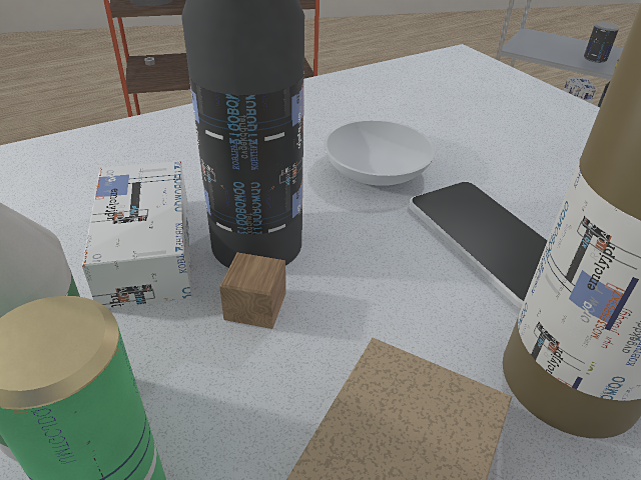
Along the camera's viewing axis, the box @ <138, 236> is 39 centimetres out.
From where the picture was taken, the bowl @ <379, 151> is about 57 centimetres away.
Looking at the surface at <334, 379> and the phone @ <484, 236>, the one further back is the phone @ <484, 236>.
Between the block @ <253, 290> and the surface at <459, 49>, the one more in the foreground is the block @ <253, 290>.
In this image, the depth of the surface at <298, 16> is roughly 33 centimetres.
